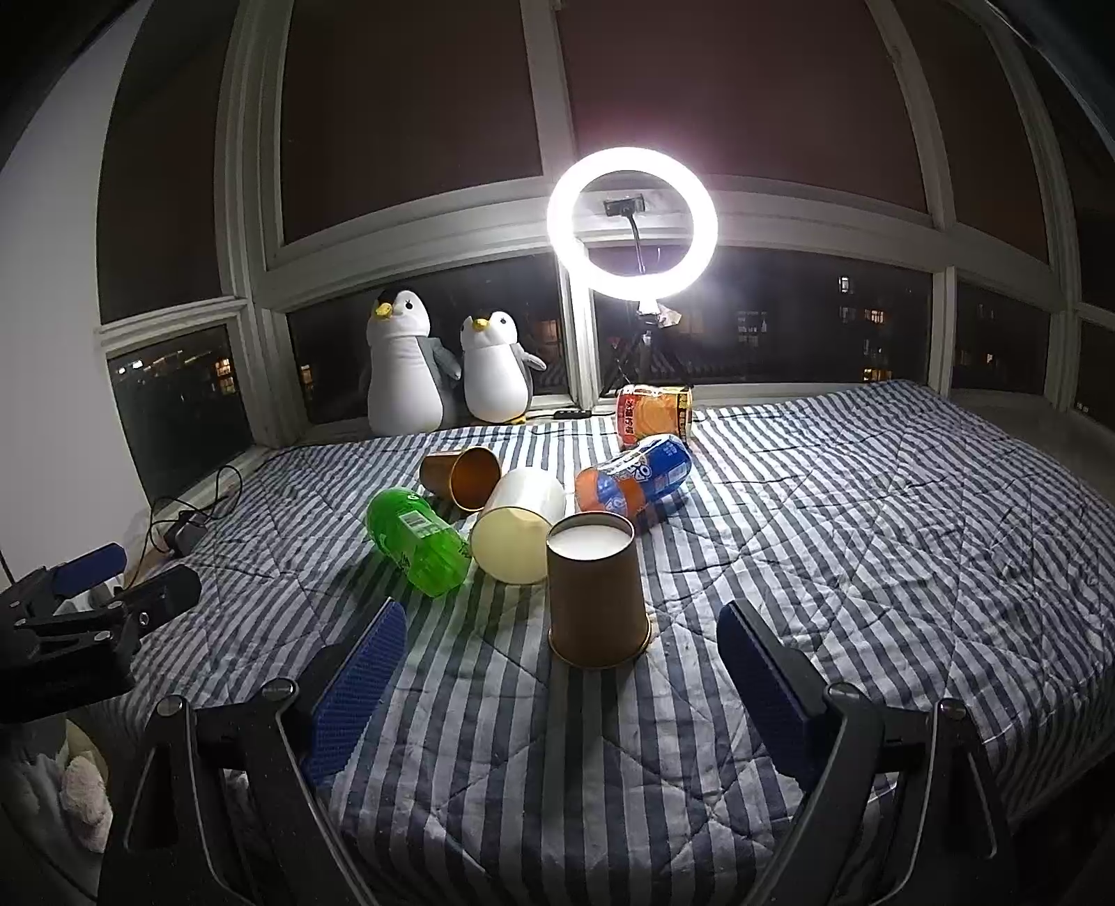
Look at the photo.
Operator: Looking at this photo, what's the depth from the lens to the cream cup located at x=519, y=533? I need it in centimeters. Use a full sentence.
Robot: From where the picture was taken, the cream cup located at x=519, y=533 is about 34.1 cm away.
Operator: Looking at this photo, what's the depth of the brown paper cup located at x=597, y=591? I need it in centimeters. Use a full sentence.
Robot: From where the picture was taken, the brown paper cup located at x=597, y=591 is about 24.7 cm away.
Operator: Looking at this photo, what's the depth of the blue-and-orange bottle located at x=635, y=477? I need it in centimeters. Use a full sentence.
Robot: From where the picture was taken, the blue-and-orange bottle located at x=635, y=477 is about 40.6 cm away.
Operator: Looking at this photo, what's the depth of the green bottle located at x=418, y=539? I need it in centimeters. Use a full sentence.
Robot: From where the picture was taken, the green bottle located at x=418, y=539 is about 33.1 cm away.
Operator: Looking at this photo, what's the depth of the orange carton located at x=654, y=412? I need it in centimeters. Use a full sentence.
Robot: From where the picture was taken, the orange carton located at x=654, y=412 is about 56.1 cm away.
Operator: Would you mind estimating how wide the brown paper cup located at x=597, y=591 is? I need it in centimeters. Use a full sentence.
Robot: The estimated width of the brown paper cup located at x=597, y=591 is 5.9 cm.
